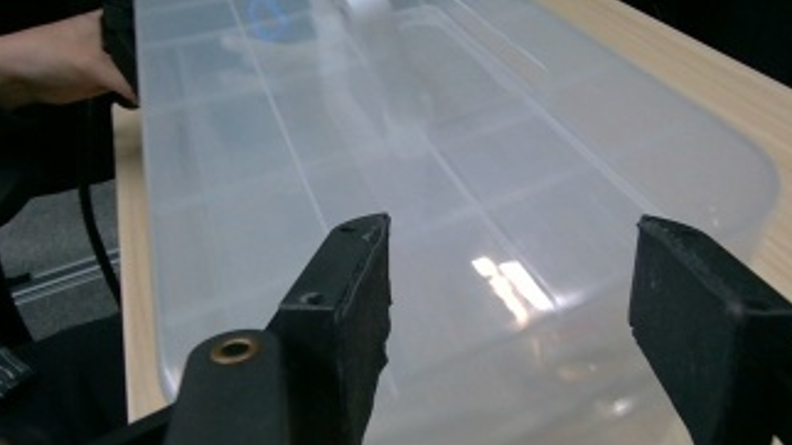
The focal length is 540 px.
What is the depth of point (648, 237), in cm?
9.5
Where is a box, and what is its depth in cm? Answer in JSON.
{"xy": [527, 143], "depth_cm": 18.8}
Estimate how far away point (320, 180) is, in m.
0.179
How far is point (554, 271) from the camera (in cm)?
14.8
